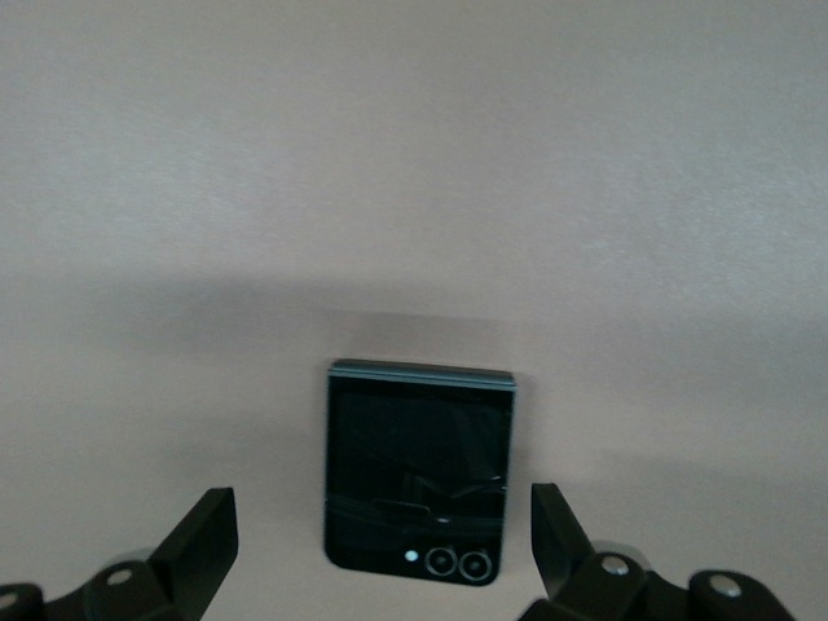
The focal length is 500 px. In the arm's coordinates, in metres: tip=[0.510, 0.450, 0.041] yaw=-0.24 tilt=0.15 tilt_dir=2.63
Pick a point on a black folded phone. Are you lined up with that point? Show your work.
Black folded phone: pixel (417, 458)
Going straight down, the gripper lands at: (399, 461)
Offset right in the picture ≈ 0.007 m
Offset up in the picture ≈ 0.002 m
Picture right, in the arm's axes = (cos(yaw), sin(yaw)) = (cos(-0.24), sin(-0.24)) = (0.971, -0.238)
Picture up, in the arm's axes = (-sin(yaw), cos(yaw)) = (0.238, 0.971)
Move = offset right × picture right + offset up × picture up = 0.007 × (0.971, -0.238) + 0.002 × (0.238, 0.971) = (0.007, 0.000) m
Goal = tip + move = (0.510, 0.450) + (0.007, 0.000) = (0.517, 0.450) m
Distance to move = √(0.007² + 0.000²) = 0.007 m
Lined up (within 0.02 m)? 0.007 < 0.02, so yes
